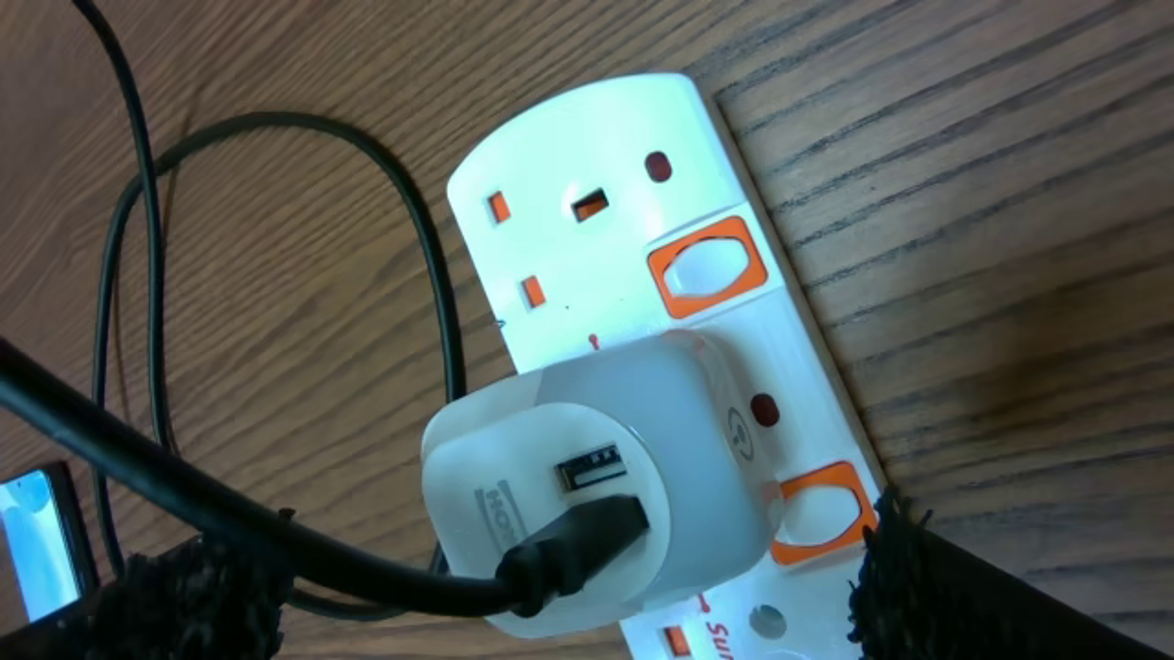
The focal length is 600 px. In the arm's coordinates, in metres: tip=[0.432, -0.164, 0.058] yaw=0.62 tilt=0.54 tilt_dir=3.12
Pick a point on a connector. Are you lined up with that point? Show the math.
Connector: pixel (556, 560)
Spot straight below the gripper: (580, 545)
Gap right in the picture ≈ 0.003 m
Gap up in the picture ≈ 0.005 m (measured parallel to the ground, though from here the point appears below the landing spot)
Picture right, in the arm's axes = (cos(yaw), sin(yaw)) = (cos(0.62), sin(0.62)) = (0.814, 0.581)
Picture up, in the arm's axes = (-sin(yaw), cos(yaw)) = (-0.581, 0.814)
Move = gap right * picture right + gap up * picture up = 0.003 * (0.814, 0.581) + 0.005 * (-0.581, 0.814) = (0.000, 0.006) m
New position = tip + move = (0.432, -0.164) + (0.000, 0.006) = (0.432, -0.158) m
Length of the move = sqrt(0.000^2 + 0.006^2) = 0.006 m
Lined up (within 0.02 m)? 0.006 < 0.02, so yes
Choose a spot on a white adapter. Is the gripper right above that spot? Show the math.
White adapter: pixel (617, 422)
Spot straight below the gripper: (580, 545)
Gap right in the picture ≈ 0.003 m
Gap up in the picture ≈ 0.020 m
Picture right, in the arm's axes = (cos(yaw), sin(yaw)) = (cos(0.62), sin(0.62)) = (0.814, 0.581)
Picture up, in the arm's axes = (-sin(yaw), cos(yaw)) = (-0.581, 0.814)
Move = gap right * picture right + gap up * picture up = 0.003 * (0.814, 0.581) + 0.020 * (-0.581, 0.814) = (-0.009, 0.018) m
New position = tip + move = (0.432, -0.164) + (-0.009, 0.018) = (0.423, -0.146) m
Length of the move = sqrt((-0.009)^2 + 0.018^2) = 0.02012 m
Lined up (within 0.02 m)? 0.02012 >= 0.02, so no
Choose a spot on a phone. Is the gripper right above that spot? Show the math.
Phone: pixel (46, 539)
Spot straight below the gripper: (580, 545)
Gap right in the picture ≈ -0.351 m
Gap up in the picture ≈ -0.104 m
Picture right, in the arm's axes = (cos(yaw), sin(yaw)) = (cos(0.62), sin(0.62)) = (0.814, 0.581)
Picture up, in the arm's axes = (-sin(yaw), cos(yaw)) = (-0.581, 0.814)
Move = gap right * picture right + gap up * picture up = -0.351 * (0.814, 0.581) + (-0.104) * (-0.581, 0.814) = (-0.225, -0.289) m
New position = tip + move = (0.432, -0.164) + (-0.225, -0.289) = (0.207, -0.453) m
Length of the move = sqrt((-0.225)^2 + (-0.289)^2) = 0.366 m
Lined up (within 0.02 m)? 0.366 >= 0.02, so no
